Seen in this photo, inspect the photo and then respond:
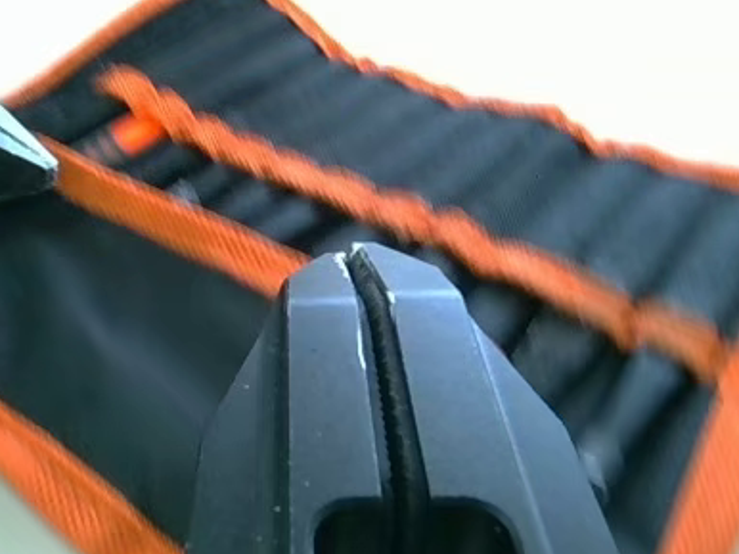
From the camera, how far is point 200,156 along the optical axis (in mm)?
189

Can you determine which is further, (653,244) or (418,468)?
(653,244)

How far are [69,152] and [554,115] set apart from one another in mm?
131

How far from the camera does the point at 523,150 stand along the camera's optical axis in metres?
0.199

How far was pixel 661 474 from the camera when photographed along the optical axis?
12.8 centimetres

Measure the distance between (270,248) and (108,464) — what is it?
2.22 inches

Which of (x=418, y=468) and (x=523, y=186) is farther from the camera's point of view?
(x=523, y=186)

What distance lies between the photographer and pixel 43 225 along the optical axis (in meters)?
0.167

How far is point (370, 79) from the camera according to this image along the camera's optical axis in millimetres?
230

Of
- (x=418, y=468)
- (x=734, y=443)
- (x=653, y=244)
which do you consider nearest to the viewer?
(x=418, y=468)

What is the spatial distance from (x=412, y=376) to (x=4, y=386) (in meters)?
0.101

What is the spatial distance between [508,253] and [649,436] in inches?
1.83

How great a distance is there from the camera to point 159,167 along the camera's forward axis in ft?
0.601

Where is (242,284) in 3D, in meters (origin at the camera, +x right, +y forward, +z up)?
(-0.027, 0.156, -0.002)

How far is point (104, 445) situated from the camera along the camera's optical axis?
12.8cm

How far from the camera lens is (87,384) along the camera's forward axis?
135mm

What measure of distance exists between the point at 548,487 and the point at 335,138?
150mm

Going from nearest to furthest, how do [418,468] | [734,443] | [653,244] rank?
1. [418,468]
2. [734,443]
3. [653,244]

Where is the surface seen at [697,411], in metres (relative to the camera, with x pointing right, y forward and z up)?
(0.056, 0.137, -0.023)

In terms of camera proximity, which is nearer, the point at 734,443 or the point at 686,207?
the point at 734,443

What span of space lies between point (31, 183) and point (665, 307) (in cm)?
13.3

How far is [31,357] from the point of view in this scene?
0.141 m

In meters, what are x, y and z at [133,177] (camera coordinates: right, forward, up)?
(-0.058, 0.179, 0.024)
